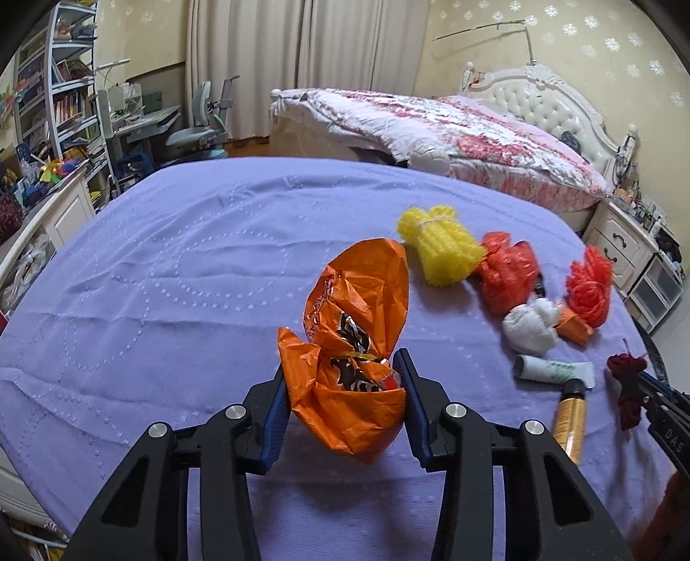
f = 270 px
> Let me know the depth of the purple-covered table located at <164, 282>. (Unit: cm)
19
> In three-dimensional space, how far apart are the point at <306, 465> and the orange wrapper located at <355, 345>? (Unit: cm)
7
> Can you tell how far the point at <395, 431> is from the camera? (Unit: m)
0.09
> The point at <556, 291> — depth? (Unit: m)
0.22
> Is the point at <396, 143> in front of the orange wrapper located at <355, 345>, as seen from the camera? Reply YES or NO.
NO
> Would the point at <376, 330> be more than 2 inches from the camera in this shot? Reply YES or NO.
YES
